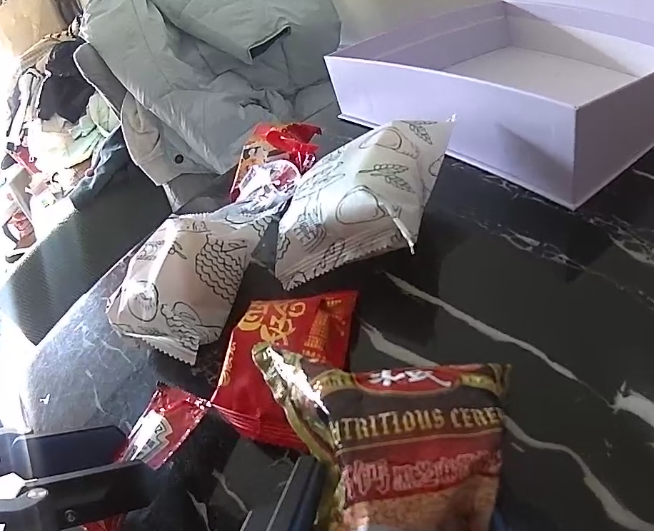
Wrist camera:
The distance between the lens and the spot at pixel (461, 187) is 242 mm.
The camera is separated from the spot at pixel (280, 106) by 848 mm.
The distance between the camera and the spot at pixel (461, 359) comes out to 162 mm.
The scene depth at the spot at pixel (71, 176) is 1847 mm.
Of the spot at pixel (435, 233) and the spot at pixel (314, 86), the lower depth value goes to the spot at pixel (435, 233).
